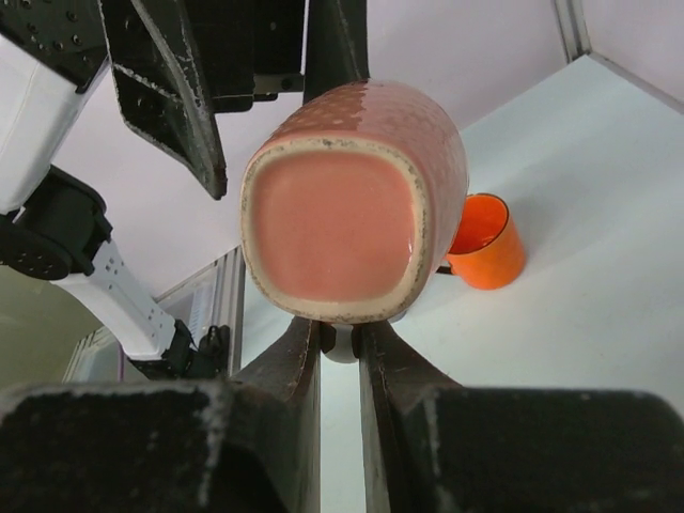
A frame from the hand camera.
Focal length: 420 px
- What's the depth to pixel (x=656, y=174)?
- 470 mm.
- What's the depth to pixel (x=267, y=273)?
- 93 mm.
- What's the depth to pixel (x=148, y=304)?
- 550 mm.
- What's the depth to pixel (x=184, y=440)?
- 32 mm.
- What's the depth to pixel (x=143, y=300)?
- 539 mm.
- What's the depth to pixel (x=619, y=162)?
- 505 mm.
